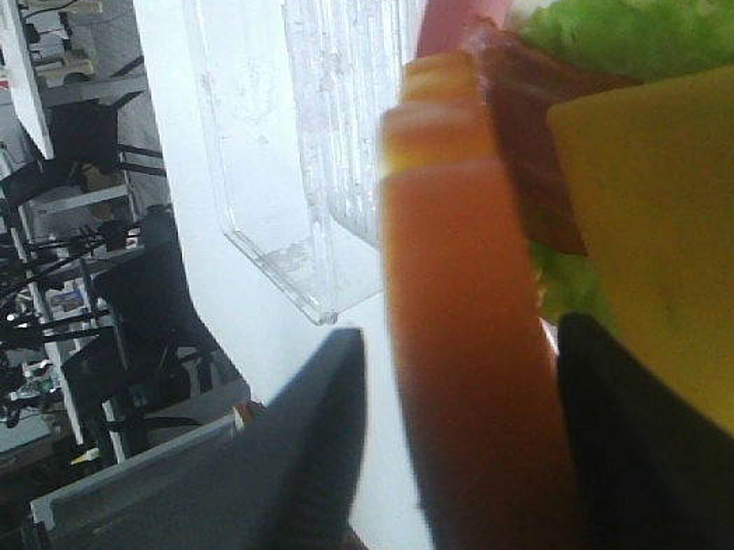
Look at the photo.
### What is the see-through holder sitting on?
The see-through holder is on a white tabletop.

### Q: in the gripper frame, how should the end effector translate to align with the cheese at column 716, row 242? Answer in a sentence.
Go 5.5 cm to the right and 1.1 cm up.

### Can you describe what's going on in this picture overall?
Two dark gripper fingers are in the foreground, with a long orange piece between them, beside what look like sandwich fillings such as a yellow slice and green leaves. A clear holder rests on a white table nearby. In the background is a cluttered room with dark chairs and desks, seen at a steep tilt.

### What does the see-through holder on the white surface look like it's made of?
Clear plastic

